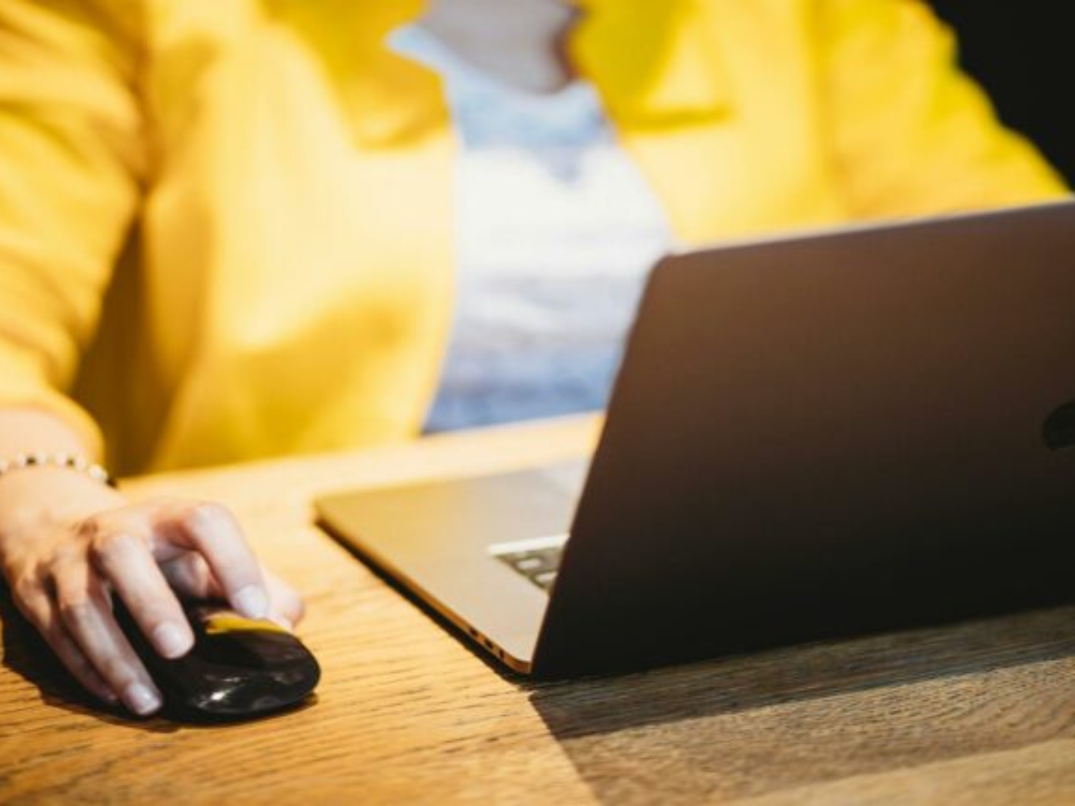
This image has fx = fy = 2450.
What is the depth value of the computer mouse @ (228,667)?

It's roughly 88.4 cm from the lens.

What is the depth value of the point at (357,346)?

It's roughly 140.5 cm from the lens.

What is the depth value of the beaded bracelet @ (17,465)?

It's roughly 106.4 cm from the lens.

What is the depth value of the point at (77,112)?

It's roughly 133.1 cm from the lens.

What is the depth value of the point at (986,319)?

It's roughly 84.8 cm from the lens.

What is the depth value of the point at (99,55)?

It's roughly 136.1 cm from the lens.

